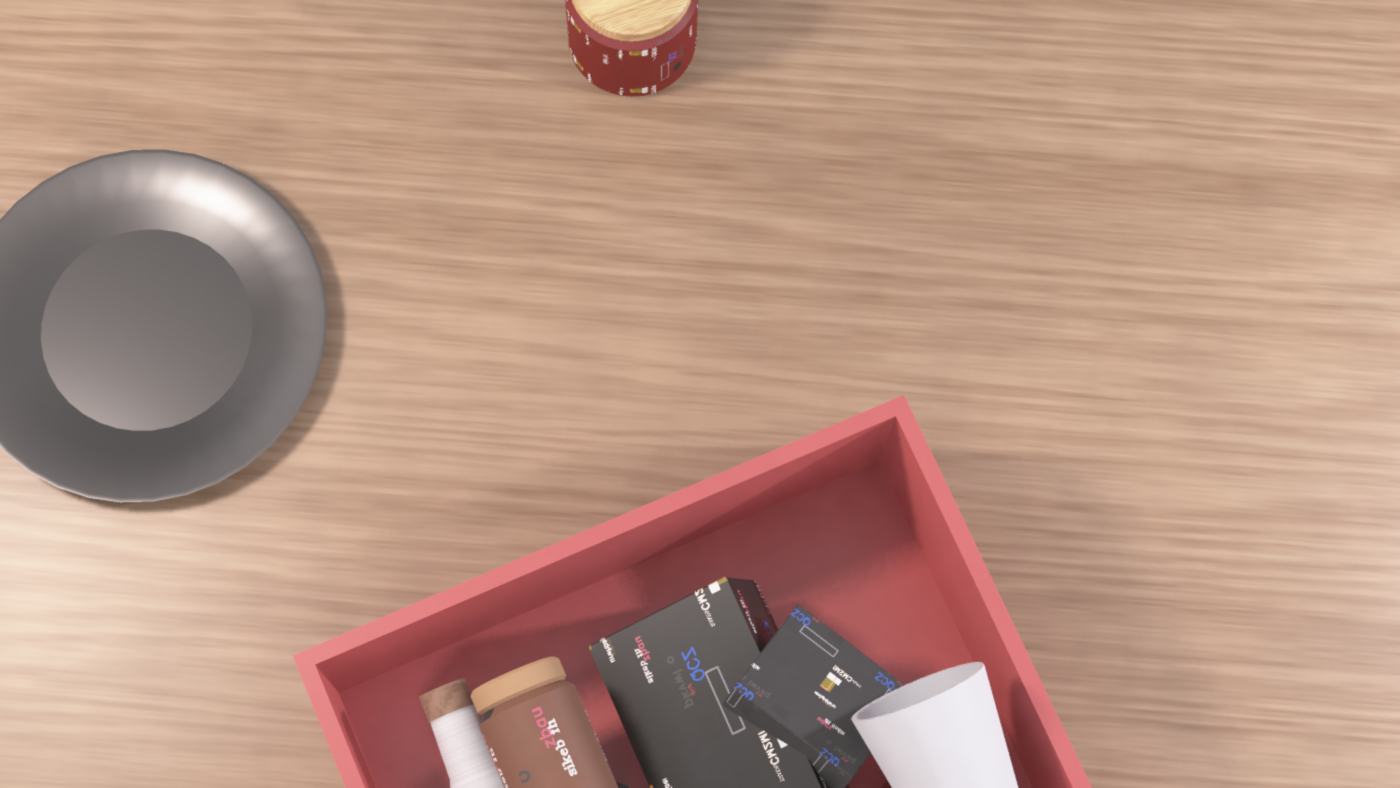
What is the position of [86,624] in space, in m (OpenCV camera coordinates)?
(-0.393, 0.148, 1.583)

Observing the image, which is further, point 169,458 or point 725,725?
point 169,458

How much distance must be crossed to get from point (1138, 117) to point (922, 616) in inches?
14.96

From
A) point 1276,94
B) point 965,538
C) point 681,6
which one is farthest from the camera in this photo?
point 1276,94

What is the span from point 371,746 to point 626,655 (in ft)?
0.594

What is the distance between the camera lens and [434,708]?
149.8 cm

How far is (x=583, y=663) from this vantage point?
1.580 m

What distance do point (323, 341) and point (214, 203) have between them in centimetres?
12.4

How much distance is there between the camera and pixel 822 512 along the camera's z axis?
5.280 feet

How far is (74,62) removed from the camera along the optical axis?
5.523 feet

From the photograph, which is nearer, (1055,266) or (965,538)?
(965,538)

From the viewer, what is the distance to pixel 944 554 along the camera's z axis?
1535mm

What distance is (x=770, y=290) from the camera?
1651mm

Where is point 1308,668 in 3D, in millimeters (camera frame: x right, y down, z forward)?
(392, 177, 1592)

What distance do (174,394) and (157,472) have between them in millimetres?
56

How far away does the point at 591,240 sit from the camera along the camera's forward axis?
165.8 cm

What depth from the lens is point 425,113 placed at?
167.9 centimetres
